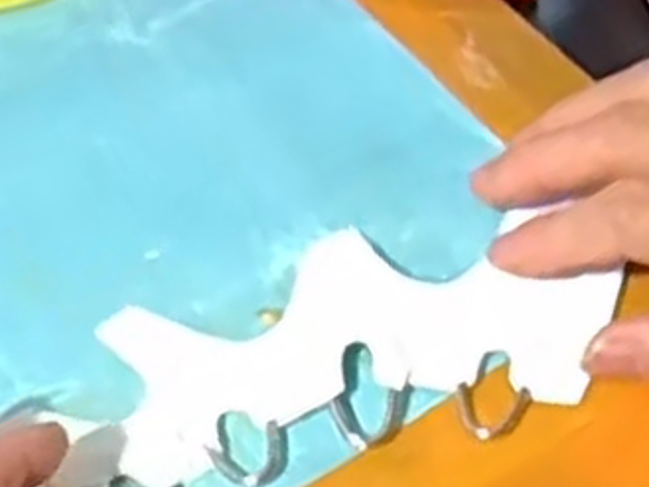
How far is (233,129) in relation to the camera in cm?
44.0

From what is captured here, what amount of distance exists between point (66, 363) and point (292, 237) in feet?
0.231

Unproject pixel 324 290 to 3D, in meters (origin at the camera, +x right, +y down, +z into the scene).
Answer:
(0.000, 0.013, 0.386)

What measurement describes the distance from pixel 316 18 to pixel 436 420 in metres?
0.164

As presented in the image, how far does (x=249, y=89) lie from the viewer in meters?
0.450

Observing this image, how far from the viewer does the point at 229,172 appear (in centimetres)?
42.6

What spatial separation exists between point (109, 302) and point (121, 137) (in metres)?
0.068

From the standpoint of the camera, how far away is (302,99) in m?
0.444

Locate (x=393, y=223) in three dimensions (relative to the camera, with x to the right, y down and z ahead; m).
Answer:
(0.020, -0.006, 0.403)

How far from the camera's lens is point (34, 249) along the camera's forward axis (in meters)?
0.415

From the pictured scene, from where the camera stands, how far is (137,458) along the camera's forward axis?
36.0 cm

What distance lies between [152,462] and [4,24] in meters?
0.185

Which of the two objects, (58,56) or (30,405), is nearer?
(30,405)

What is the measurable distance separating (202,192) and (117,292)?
43 millimetres

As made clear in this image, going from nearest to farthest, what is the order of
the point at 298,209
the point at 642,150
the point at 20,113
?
the point at 642,150, the point at 298,209, the point at 20,113

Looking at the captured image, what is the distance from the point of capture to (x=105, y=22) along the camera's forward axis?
1.558ft

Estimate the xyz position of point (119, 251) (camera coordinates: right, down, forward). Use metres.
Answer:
(-0.058, 0.002, 0.409)

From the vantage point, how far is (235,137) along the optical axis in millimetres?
436

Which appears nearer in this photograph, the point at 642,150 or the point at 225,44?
the point at 642,150

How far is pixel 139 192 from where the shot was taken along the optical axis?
426 mm

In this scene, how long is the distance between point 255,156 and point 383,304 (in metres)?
0.076

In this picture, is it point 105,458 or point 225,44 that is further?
point 225,44

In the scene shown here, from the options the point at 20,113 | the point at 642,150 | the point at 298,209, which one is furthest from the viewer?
the point at 20,113
